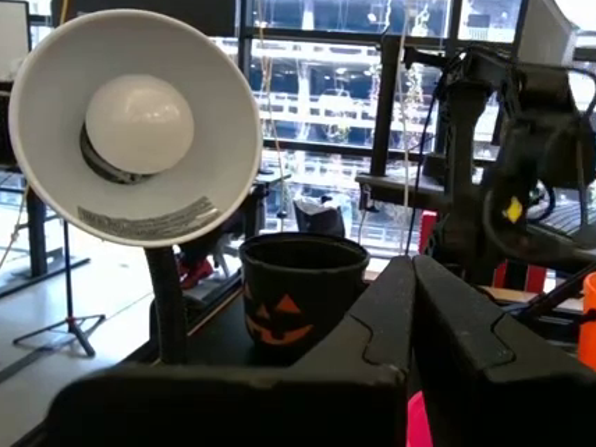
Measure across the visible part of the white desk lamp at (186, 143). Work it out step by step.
True span ≈ 12.3 cm
Edges: (78, 226), (251, 94)
Span in pixels = √((251 - 78)² + (226 - 94)²) = 218 px
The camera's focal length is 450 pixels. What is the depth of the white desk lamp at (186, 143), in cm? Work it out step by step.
Distance = focal length × true span / span in pixels = 450 × 12.3 / 218 = 25.4 cm
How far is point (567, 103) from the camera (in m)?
0.52
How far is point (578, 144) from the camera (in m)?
0.46
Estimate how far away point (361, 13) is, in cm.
315.4
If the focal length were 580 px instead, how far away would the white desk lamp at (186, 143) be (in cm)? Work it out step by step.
Distance = focal length × true span / span in pixels = 580 × 12.3 / 218 = 32.7 cm
